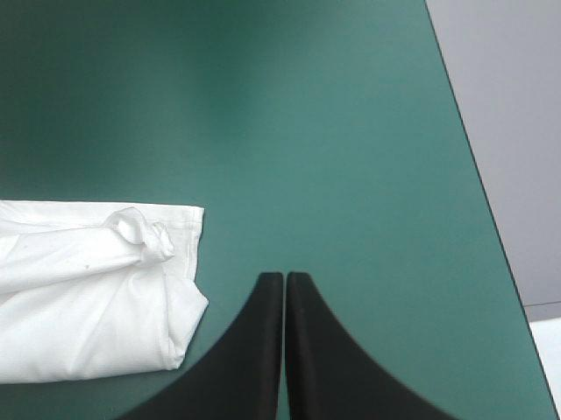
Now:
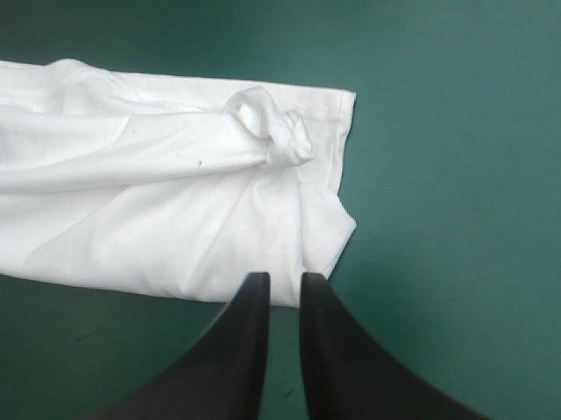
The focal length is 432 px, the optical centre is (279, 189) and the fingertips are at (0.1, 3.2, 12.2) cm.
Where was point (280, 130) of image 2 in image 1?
[151, 237]
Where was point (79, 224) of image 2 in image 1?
out of view
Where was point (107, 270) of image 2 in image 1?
out of view
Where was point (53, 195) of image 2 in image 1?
out of view
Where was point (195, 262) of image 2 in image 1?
[81, 345]
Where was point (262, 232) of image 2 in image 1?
[136, 313]
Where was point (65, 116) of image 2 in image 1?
out of view
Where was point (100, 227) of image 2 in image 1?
out of view
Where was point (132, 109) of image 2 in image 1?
[21, 229]
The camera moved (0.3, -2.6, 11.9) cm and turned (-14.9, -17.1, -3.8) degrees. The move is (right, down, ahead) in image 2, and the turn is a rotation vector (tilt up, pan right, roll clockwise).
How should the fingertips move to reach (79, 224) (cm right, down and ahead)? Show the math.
Same point in image 1: out of view, so can't triangulate
Depth ≈ 29.1 cm
Right of the camera ≈ -13.3 cm
Down from the camera ≈ 2.3 cm
Offset = (right, down, depth) - fingertips = (-13.3, 2.3, 29.1) - (0.1, 3.2, 12.2) = (-13.4, -0.9, 16.9) cm
Between the fingers? no
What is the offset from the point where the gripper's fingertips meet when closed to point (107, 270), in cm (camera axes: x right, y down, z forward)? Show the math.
Same point in image 1: out of view, so can't triangulate
Depth ≈ 27.7 cm
Right of the camera = (x - centre x) * depth / focal length = (107 - 279) * 27.7 / 432 = -11.0 cm
Down from the camera = (y - centre y) * depth / focal length = (270 - 189) * 27.7 / 432 = 5.2 cm
Offset = (right, down, depth) - fingertips = (-11.0, 5.2, 27.7) - (0.1, 3.2, 12.2) = (-11.1, 2.0, 15.5) cm
Between the fingers? no
